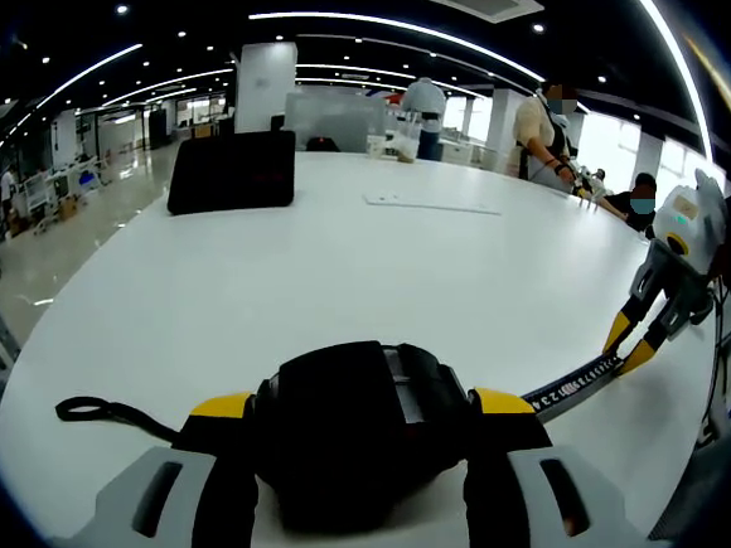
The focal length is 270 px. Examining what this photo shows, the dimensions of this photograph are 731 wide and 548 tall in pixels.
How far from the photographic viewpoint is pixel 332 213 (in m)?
0.408

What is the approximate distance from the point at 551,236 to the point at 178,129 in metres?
6.513

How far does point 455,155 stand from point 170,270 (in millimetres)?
3641

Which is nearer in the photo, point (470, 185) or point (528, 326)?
point (528, 326)

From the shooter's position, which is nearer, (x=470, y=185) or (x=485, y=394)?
(x=485, y=394)

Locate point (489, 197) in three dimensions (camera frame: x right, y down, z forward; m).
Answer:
(0.338, -0.209, 0.650)

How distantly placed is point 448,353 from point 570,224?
2.237ft

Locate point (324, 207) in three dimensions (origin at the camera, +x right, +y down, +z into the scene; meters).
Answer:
(-0.068, -0.110, 0.429)

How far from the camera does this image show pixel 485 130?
497.8 centimetres

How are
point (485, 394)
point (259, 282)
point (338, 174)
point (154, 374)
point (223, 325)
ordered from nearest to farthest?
point (485, 394) < point (154, 374) < point (223, 325) < point (259, 282) < point (338, 174)

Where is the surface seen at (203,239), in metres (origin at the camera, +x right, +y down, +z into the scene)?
(-0.213, -0.044, 0.302)

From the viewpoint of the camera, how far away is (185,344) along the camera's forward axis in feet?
0.547

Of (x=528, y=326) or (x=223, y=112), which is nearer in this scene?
(x=528, y=326)

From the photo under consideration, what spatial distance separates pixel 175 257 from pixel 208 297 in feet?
0.345

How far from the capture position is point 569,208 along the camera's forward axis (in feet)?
2.629

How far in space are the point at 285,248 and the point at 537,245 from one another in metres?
0.419

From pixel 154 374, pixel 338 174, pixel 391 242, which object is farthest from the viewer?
pixel 338 174

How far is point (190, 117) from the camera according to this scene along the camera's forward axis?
13.358 feet

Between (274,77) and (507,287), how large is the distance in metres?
4.989

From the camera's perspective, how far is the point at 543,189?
3.439ft

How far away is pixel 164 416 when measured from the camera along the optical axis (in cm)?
11.4

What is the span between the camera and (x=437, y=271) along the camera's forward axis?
0.296 m

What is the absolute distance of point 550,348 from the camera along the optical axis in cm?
20.5
